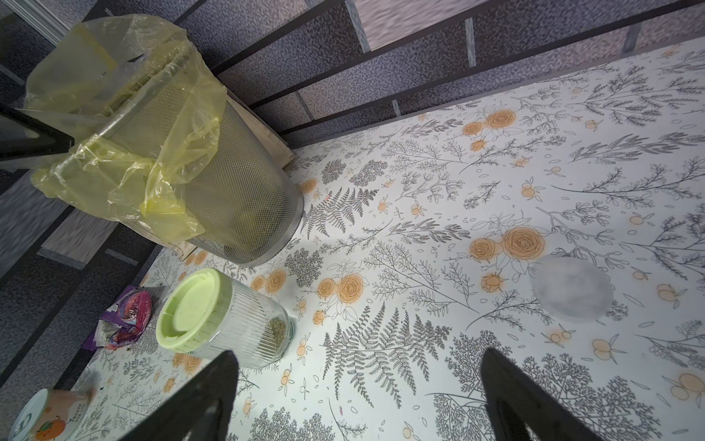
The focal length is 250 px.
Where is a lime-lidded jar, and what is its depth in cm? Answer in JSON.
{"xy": [224, 320], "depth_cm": 24.8}
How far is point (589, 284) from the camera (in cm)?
23.4
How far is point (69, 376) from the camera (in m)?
0.536
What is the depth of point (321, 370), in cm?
30.5
